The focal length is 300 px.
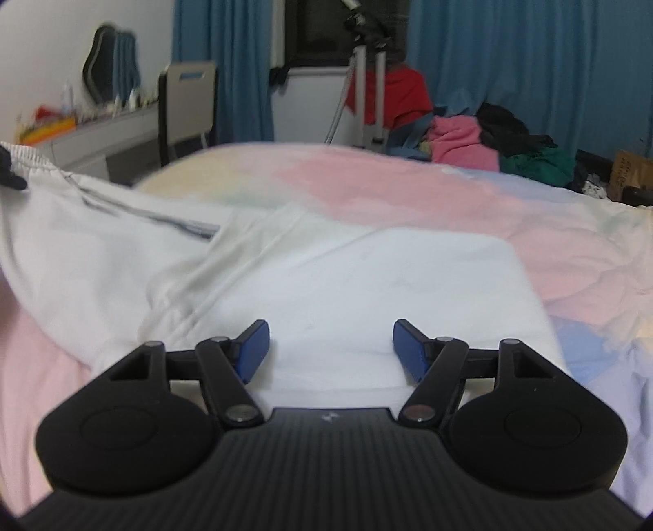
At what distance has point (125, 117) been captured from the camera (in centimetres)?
101.7

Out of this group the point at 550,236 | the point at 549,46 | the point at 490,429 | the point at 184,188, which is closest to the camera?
the point at 490,429

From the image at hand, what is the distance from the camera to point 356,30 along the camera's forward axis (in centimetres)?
77.6

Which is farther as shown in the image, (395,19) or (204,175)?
(395,19)

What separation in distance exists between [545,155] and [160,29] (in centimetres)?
234.7

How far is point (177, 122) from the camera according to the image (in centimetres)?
111.0

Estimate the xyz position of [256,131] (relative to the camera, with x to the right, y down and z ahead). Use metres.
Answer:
(-0.451, -0.753, 1.669)

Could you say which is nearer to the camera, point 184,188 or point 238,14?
point 184,188

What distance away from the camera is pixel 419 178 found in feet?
1.361

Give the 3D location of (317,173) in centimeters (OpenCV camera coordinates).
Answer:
(-2.1, -11.8, 41.9)

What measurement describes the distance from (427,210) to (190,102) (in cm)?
126.5

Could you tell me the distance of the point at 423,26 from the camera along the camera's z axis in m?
1.053

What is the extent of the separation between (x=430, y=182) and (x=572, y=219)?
9.76 inches

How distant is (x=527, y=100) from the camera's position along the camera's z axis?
3.527 feet

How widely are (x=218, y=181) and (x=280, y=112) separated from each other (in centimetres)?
146.1

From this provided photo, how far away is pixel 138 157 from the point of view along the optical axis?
147.2cm

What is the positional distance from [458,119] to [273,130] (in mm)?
1093

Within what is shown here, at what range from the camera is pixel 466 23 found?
0.988 m

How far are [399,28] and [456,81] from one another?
44.3 centimetres

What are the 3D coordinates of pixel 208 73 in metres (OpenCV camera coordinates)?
(-0.582, -0.866, 1.150)

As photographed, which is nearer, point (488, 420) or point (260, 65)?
point (488, 420)

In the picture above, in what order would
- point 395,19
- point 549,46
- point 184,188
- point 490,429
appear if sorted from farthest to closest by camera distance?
point 395,19
point 549,46
point 184,188
point 490,429

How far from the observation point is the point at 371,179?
1.327 ft
